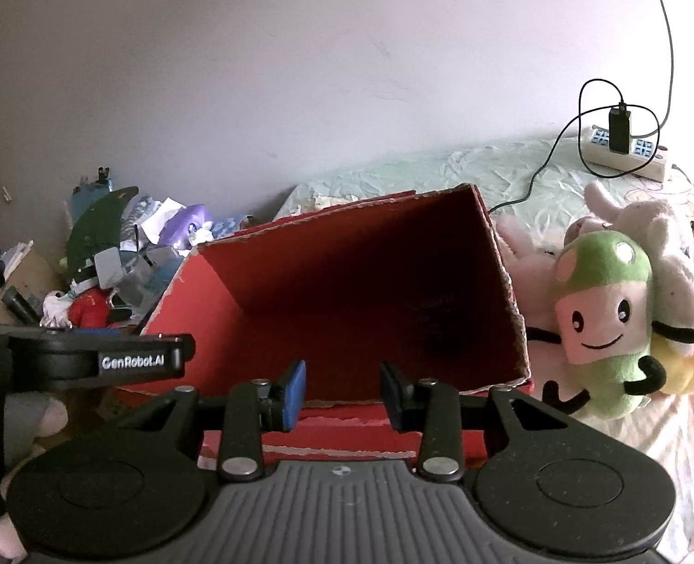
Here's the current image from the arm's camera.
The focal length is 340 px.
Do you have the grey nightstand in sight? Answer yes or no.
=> No
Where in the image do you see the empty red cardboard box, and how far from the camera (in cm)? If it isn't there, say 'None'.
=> column 342, row 288, 36 centimeters
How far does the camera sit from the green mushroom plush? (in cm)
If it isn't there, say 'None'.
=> Approximately 16 centimeters.
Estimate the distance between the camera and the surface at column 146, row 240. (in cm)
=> About 64 centimeters.
